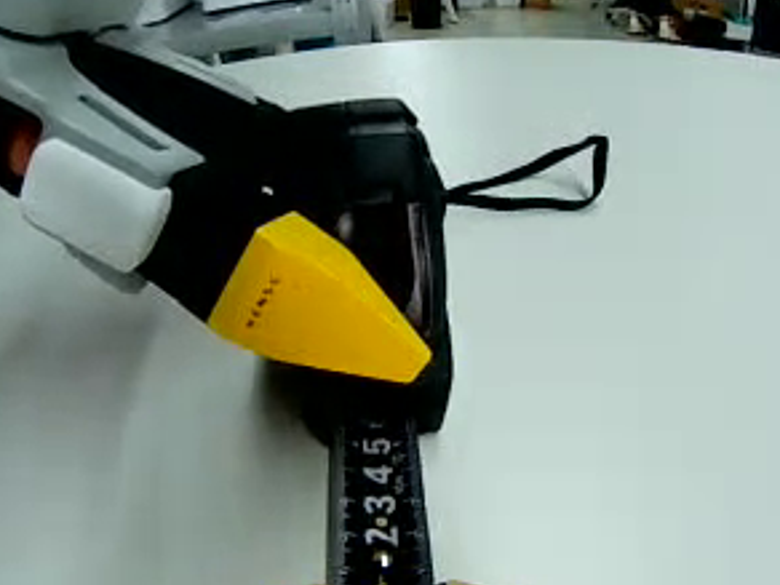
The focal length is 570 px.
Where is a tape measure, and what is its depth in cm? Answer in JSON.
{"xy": [377, 527], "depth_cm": 12.5}
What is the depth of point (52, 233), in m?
0.104
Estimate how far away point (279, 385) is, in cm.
18.8
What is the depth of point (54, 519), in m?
0.147
